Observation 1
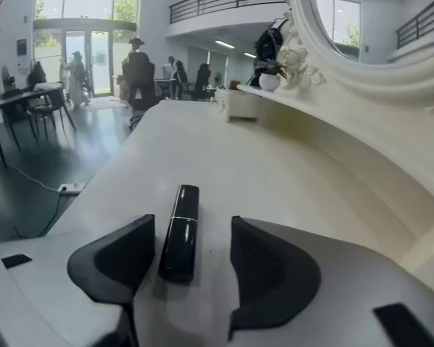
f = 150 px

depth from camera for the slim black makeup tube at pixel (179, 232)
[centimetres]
11.6

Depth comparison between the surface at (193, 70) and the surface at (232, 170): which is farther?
surface at (193, 70)

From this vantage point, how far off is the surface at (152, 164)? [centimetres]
19.6

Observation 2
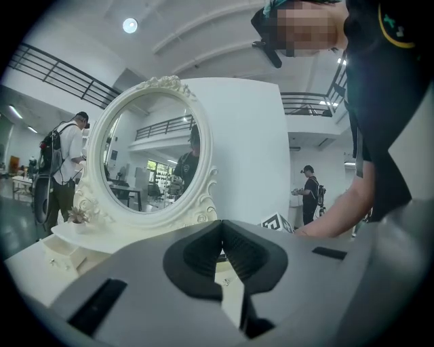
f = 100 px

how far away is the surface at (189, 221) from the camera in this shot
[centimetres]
40.1

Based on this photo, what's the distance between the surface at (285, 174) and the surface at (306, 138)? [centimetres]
278.4

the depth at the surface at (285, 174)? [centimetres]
61.4

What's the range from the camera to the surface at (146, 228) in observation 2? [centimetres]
32.5

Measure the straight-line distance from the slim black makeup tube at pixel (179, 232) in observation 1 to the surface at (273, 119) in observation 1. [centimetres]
37.7

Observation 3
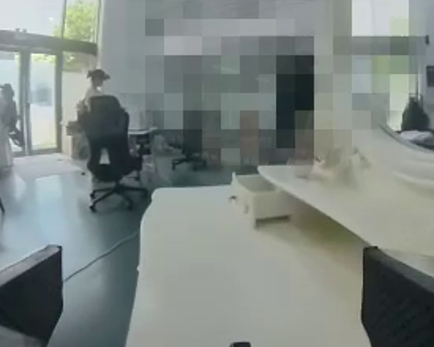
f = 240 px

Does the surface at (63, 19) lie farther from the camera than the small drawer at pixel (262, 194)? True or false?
True.

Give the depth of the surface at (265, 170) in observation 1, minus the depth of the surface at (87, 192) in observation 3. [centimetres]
-255.7

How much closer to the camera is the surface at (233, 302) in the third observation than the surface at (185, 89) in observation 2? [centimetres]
11.9

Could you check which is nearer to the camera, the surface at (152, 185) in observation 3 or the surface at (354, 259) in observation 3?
surface at (354, 259) in observation 3

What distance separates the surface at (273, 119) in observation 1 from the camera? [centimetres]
38.6

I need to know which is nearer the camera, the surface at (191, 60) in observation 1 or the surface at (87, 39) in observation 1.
surface at (87, 39) in observation 1

